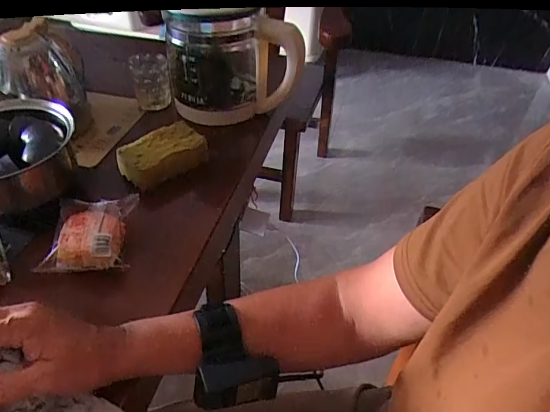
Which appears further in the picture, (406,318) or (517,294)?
(406,318)

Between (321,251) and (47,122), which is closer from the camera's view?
(47,122)

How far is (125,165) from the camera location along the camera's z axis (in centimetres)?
54.9

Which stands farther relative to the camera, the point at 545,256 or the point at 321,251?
the point at 321,251

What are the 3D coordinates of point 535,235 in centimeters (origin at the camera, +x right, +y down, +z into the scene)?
(15.0, 1.7, 25.6)

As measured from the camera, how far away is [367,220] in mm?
1611

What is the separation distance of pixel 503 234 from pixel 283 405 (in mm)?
294

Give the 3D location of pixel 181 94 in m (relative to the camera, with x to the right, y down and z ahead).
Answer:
(-0.148, -0.176, 0.666)

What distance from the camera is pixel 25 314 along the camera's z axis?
315mm

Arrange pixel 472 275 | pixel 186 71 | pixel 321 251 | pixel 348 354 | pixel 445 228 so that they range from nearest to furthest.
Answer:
pixel 472 275 → pixel 445 228 → pixel 348 354 → pixel 186 71 → pixel 321 251

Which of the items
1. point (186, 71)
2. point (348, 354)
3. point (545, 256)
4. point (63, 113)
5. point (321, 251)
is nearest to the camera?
point (545, 256)

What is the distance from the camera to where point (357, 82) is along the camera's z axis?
277.8 centimetres

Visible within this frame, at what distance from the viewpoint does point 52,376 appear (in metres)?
0.310

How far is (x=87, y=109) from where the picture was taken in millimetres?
669

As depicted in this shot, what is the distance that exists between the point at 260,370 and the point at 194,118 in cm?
46.1

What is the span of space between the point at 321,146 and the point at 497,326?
6.318 ft

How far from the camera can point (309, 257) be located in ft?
4.818

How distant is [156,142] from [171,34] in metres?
0.178

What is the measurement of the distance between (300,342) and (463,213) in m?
0.180

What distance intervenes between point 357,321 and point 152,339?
18.0 cm

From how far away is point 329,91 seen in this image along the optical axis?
2116mm

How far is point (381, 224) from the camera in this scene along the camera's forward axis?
162.6 cm

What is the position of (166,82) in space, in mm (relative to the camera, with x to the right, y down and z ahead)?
(-176, -200, 680)
